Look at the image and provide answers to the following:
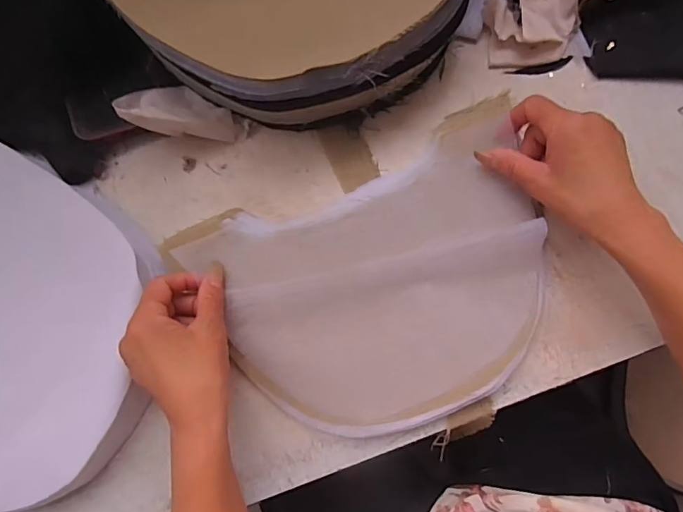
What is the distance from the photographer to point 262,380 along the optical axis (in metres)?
0.372

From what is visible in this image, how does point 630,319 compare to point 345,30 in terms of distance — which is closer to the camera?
point 630,319

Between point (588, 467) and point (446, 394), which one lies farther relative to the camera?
point (588, 467)

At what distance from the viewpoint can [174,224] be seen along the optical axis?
41.7cm

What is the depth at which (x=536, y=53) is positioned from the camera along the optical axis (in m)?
0.395

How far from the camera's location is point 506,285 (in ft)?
1.167

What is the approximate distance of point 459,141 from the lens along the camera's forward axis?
0.375 metres

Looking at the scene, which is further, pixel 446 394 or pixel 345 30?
pixel 345 30

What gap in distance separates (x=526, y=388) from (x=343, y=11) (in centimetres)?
36.2

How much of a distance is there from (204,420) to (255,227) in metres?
0.152

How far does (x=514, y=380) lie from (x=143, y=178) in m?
0.356

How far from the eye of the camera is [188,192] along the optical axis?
1.379ft

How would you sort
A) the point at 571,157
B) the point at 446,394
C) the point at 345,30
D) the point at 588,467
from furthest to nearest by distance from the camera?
the point at 345,30
the point at 588,467
the point at 446,394
the point at 571,157

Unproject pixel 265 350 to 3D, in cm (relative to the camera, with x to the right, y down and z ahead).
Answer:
(-5.8, 7.4, 36.9)

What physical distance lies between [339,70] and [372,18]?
13.3cm

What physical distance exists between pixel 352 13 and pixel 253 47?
0.094 meters

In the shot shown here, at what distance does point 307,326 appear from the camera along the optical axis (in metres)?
0.367

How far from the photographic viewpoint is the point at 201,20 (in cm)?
40.1

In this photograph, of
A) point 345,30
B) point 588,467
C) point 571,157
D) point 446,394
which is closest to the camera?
point 571,157

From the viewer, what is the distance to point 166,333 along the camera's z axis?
331 mm

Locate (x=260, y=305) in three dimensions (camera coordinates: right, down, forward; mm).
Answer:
(-62, 39, 371)

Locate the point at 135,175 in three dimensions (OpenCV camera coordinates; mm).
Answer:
(-178, -69, 431)

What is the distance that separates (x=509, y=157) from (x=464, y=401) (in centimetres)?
18.8
